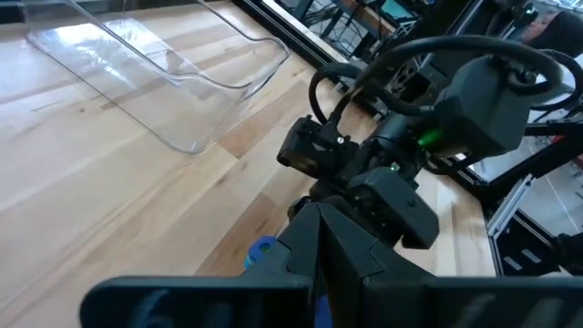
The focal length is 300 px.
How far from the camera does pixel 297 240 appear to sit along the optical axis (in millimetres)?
74

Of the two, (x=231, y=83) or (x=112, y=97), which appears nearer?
(x=112, y=97)

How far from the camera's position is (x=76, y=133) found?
0.274 meters

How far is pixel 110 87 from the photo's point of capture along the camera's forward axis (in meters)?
0.328

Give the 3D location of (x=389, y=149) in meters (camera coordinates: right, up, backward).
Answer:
(0.080, 0.014, -0.245)

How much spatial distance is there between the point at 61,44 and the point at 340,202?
0.362 meters

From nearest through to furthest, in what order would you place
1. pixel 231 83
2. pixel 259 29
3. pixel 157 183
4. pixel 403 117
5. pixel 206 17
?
pixel 403 117
pixel 157 183
pixel 231 83
pixel 206 17
pixel 259 29

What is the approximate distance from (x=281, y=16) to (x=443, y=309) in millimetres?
760

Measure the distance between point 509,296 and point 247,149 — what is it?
0.356 metres

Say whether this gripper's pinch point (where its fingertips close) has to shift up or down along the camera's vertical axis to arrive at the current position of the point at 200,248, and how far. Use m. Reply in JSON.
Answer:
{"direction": "down", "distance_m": 0.055}

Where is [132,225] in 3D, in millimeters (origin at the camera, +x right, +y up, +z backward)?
(-136, -50, -249)

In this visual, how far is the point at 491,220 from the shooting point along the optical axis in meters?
0.603

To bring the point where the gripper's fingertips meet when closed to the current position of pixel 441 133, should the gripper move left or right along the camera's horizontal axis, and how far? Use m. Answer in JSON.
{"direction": "right", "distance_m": 0.097}

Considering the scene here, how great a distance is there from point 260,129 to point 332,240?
13.76 inches

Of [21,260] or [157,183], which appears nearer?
[21,260]

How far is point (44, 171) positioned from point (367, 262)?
11.09 inches

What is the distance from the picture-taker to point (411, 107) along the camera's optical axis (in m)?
0.225

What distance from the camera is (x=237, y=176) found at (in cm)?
34.3

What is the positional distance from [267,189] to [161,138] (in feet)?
0.429

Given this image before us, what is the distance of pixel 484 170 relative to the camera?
0.688 meters

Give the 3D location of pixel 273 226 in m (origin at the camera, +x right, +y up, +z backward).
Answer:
(-0.022, -0.066, -0.325)

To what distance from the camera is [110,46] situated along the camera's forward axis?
1.209 ft

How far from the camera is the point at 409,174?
24.5 cm

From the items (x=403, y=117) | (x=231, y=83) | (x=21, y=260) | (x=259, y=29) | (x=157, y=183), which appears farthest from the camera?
(x=259, y=29)

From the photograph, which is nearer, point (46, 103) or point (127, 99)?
point (46, 103)

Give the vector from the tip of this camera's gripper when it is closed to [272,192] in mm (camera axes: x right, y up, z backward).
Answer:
(-35, -13, -246)

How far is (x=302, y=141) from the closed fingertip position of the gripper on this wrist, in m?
0.131
